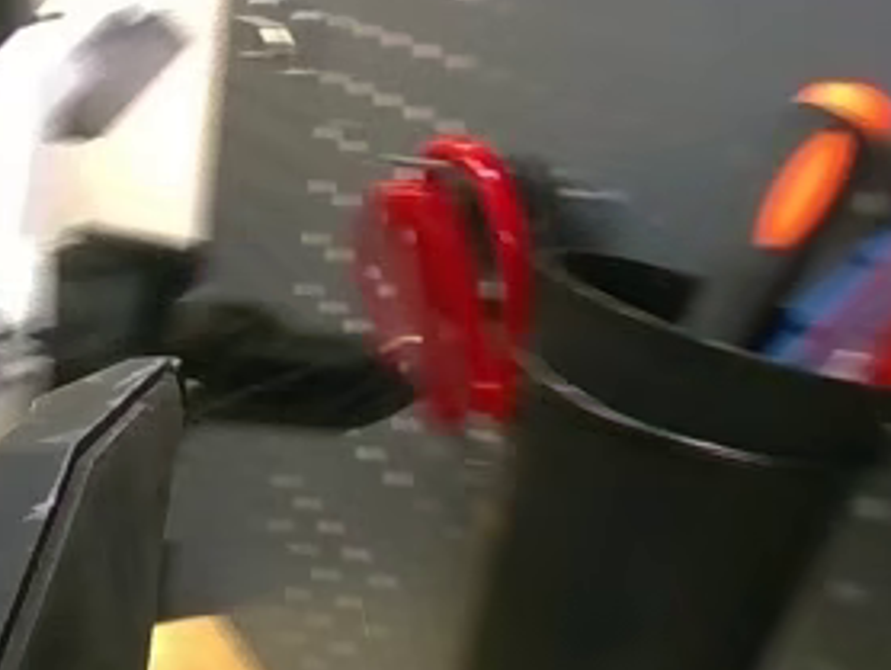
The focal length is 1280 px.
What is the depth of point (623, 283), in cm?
30.5
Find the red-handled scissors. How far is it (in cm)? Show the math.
Position in the image: (440, 245)
Edge pixels: (442, 139), (442, 421)
Span in the image = 421 - 139 = 282 px
Actual span ≈ 9.0 cm
Distance from the camera = focal length × actual span / span in the image = 1280 × 9.0 / 282 = 40.9 cm
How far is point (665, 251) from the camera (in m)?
0.38
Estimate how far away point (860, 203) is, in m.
0.30
